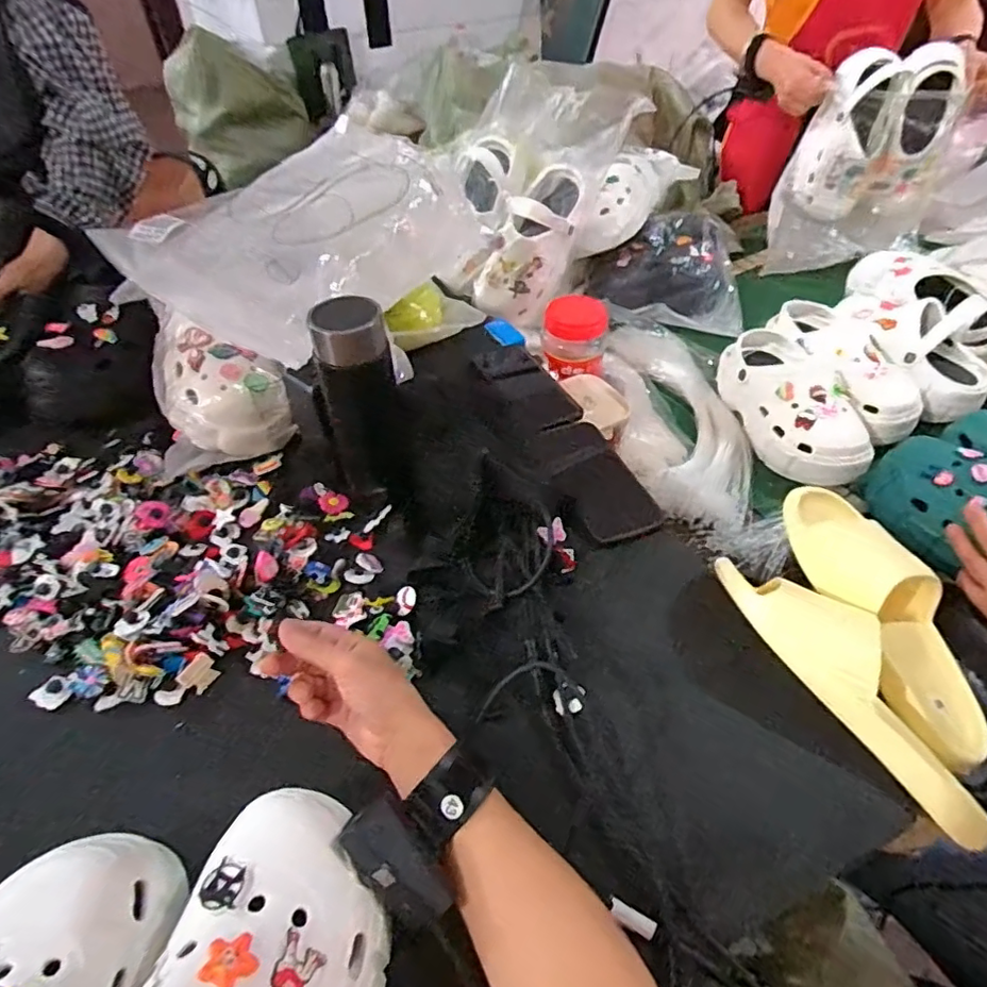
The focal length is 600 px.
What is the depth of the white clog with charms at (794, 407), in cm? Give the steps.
Edges: (748, 331), (842, 486)
True span ≈ 24.1 cm
Span in the image = √((842 - 748)² + (486 - 331)²) = 181 px
Distance = focal length · true span / span in the image = 600 · 24.1 / 181 = 79.9 cm
